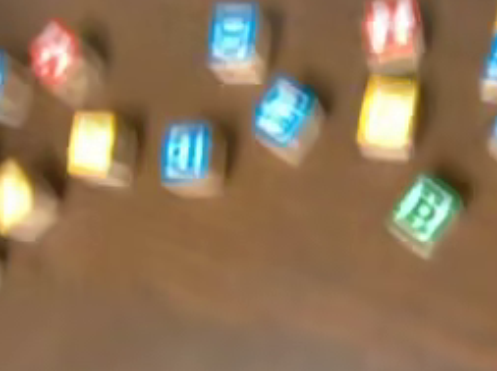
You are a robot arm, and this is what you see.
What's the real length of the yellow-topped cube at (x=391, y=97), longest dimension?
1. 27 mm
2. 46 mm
2
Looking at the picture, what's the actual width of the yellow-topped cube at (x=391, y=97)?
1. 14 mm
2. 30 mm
2
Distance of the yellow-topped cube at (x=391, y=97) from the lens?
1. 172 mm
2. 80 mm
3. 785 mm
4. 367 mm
4
